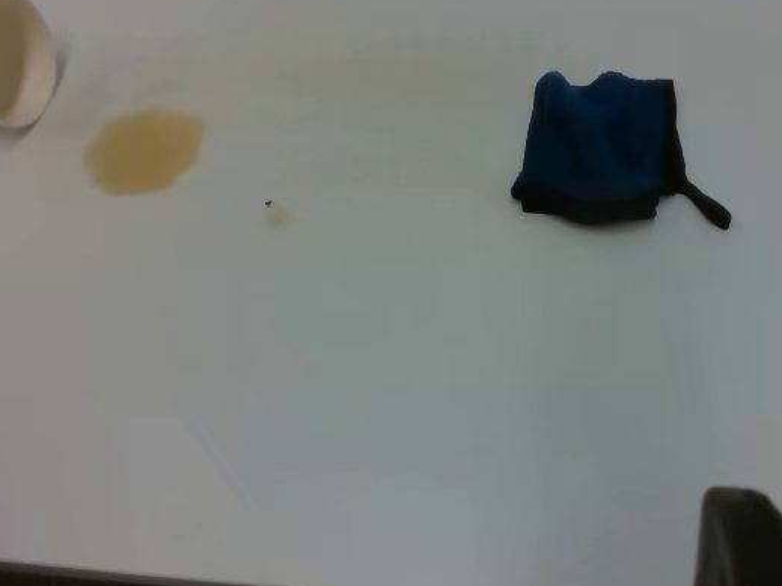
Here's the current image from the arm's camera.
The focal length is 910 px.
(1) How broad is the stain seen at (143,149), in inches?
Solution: 3.0 inches
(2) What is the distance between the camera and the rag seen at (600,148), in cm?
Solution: 59.7 centimeters
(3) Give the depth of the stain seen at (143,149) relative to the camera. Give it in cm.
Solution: 62.7 centimeters
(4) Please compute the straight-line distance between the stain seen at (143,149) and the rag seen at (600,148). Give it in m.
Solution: 0.308 meters
